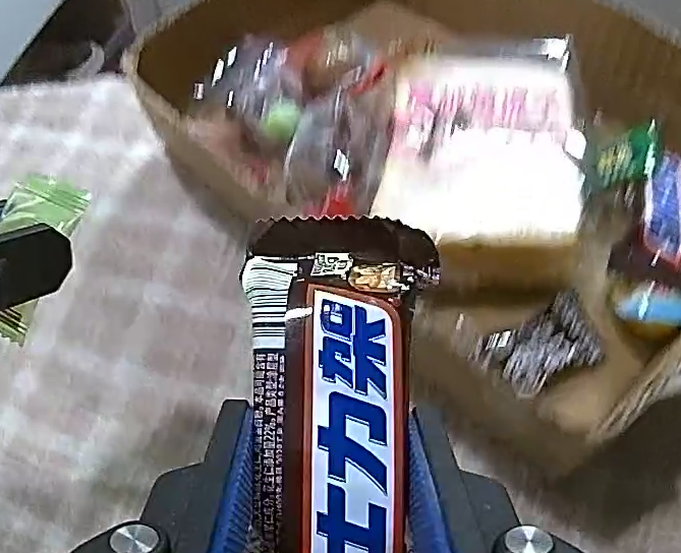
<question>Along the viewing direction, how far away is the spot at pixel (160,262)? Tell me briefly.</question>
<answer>Depth: 27.9 centimetres.</answer>
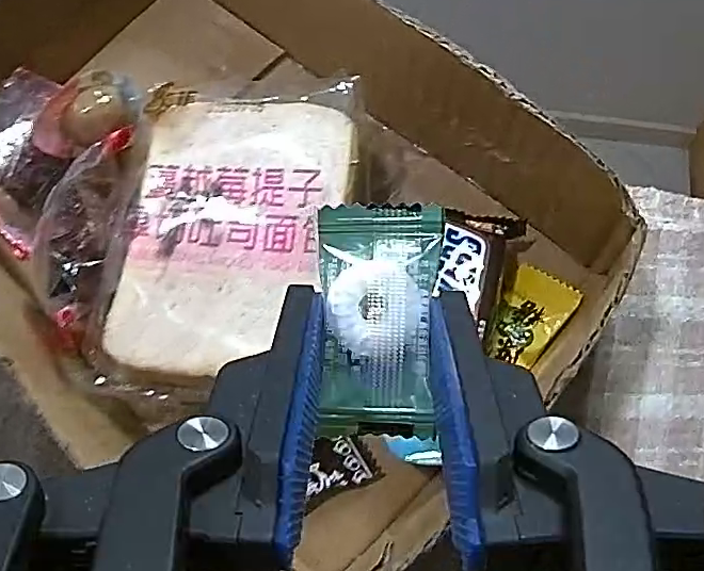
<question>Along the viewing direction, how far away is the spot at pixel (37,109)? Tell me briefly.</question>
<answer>Depth: 24.1 centimetres.</answer>
